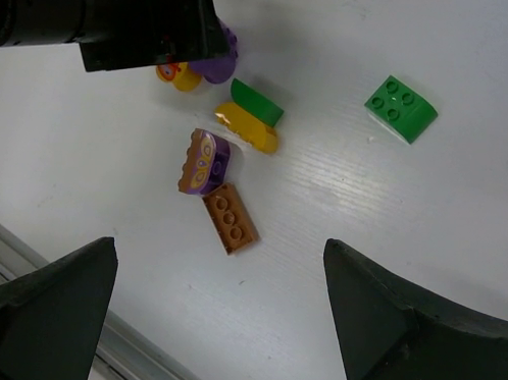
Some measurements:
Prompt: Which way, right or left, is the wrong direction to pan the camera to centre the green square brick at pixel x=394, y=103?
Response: Left.

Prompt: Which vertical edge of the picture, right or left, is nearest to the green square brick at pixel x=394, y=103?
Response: Right.

